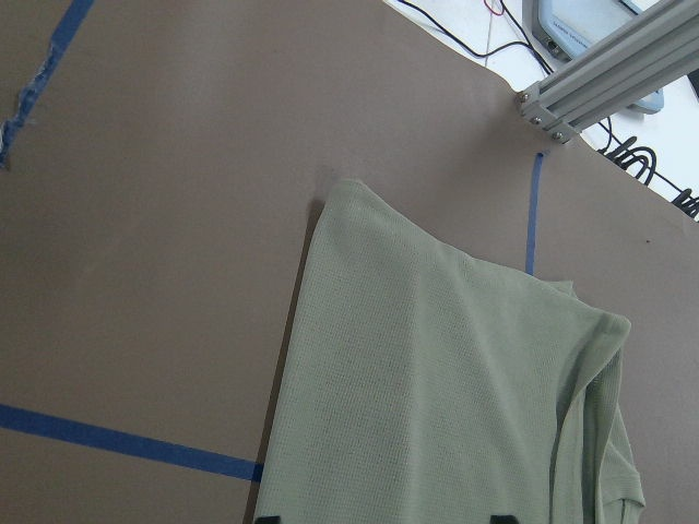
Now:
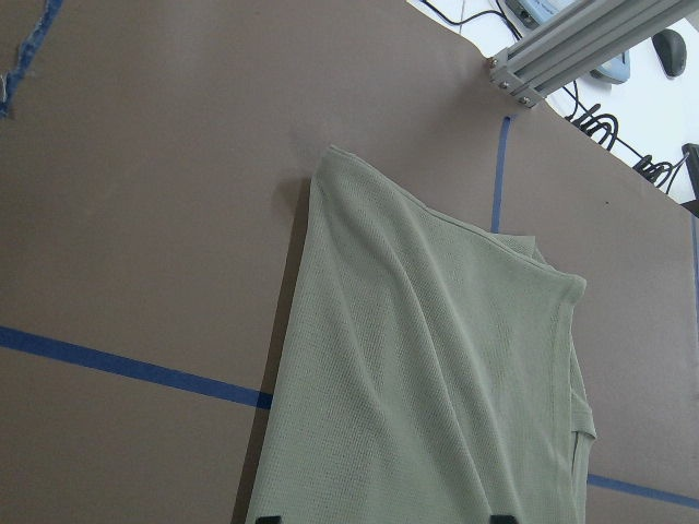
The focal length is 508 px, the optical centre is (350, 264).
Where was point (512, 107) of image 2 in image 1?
[545, 143]
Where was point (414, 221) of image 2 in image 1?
[442, 268]
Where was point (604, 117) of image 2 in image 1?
[640, 150]
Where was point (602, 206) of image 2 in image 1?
[643, 246]
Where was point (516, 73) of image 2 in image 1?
[548, 108]
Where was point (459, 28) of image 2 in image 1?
[484, 61]
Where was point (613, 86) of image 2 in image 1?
[645, 116]
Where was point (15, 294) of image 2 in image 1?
[3, 363]
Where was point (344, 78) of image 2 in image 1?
[366, 117]
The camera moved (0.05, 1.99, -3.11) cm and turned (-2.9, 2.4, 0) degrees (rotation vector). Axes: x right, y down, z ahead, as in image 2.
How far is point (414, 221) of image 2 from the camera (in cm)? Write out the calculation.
Same point in image 1: (442, 268)
Lens distortion: small
Corrected for the turn = (442, 268) rotated by (2.9, -2.4, 0) degrees = (420, 242)
Disparity in y = 242 − 221 = 21 px
Pixels from centre = 242 − 264 = -22 px
Depth = (focal length × move down − pixels from centre × move ahead) / disparity = (508 × 1.99 − (-22) × (-3.11)) / 21 = (1010.92 − 68.42) / 21 = 942.5 / 21 = 44.9 cm
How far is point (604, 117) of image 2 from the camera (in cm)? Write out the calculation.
Same point in image 1: (640, 150)
Lens distortion: small
Corrected for the turn = (640, 150) rotated by (2.9, -2.4, 0) degrees = (616, 126)
Disparity in x = 616 − 604 = 12 px
Pixels from centre = 616 − 350 = 266 px
Depth = (focal length × move right − pixels from centre × move ahead) / disparity = (508 × 0.05 − 266 × (-3.11)) / 12 = (25.4 − (-827.26)) / 12 = 852.66 / 12 = 71.1 cm
